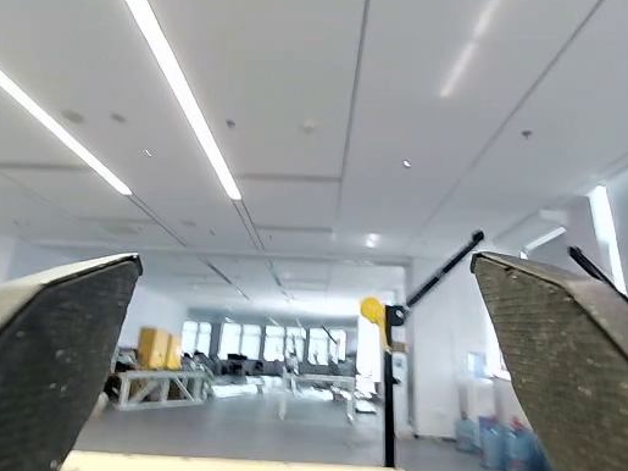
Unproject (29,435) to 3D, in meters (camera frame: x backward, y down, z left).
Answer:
(-0.058, 0.033, 0.047)

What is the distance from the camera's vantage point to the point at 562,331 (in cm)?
6.7

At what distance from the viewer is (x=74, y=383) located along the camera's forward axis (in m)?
0.07

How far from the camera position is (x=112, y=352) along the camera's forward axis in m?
0.08

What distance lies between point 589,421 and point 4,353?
0.305 feet

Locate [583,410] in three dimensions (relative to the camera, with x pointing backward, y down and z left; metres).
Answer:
(-0.063, 0.029, -0.045)

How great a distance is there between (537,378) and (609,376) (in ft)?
0.06

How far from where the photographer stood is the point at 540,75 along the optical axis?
6.920 ft

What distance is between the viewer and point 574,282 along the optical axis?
0.07 m

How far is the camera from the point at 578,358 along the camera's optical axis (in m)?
0.06

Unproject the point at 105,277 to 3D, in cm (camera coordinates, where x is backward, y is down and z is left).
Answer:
(-7.8, 0.9, 4.5)

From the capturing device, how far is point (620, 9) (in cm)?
171.5

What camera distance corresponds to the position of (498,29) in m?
1.88

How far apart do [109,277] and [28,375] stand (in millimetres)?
26

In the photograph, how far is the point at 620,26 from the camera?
5.883 feet
